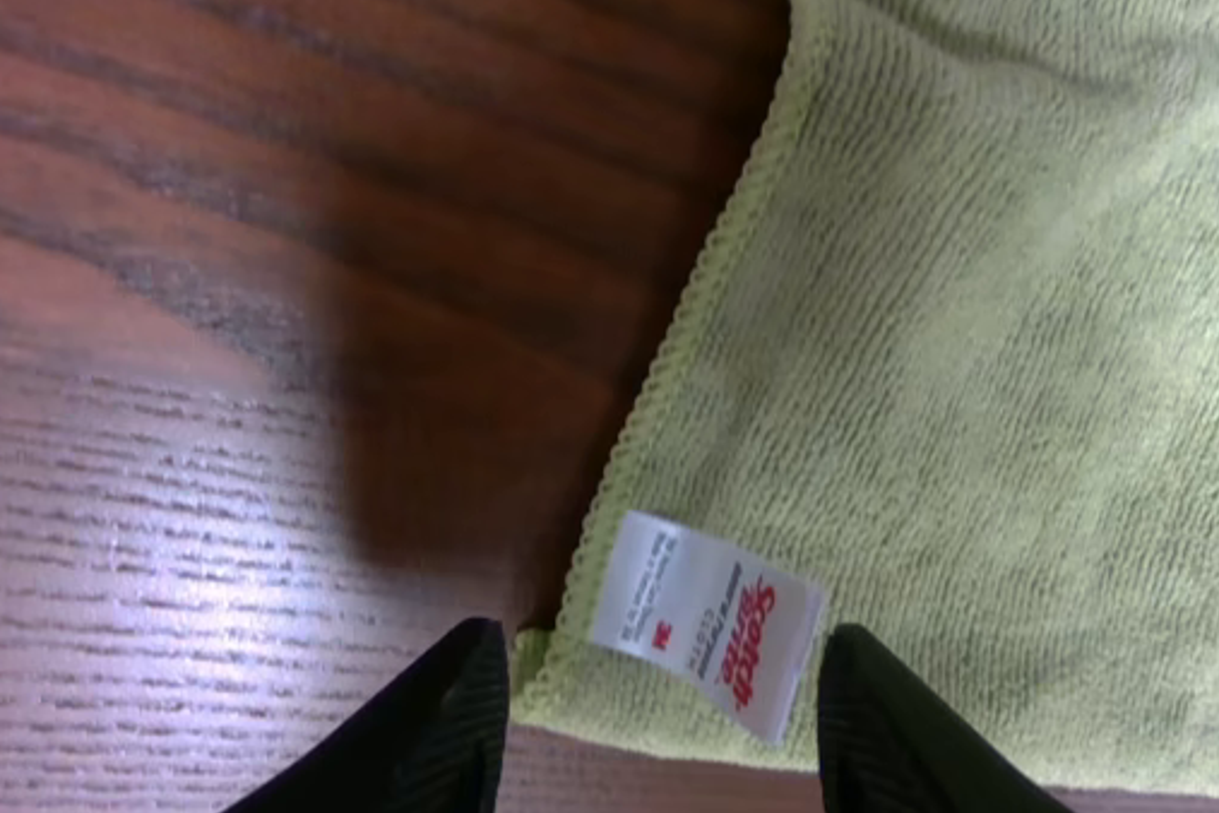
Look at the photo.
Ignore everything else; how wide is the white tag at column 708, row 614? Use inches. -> About 0.8in.
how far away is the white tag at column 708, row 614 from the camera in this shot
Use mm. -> About 114mm.
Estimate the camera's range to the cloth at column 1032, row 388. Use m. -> About 0.144m.
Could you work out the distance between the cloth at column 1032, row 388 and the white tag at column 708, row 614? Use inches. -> About 3.0in.
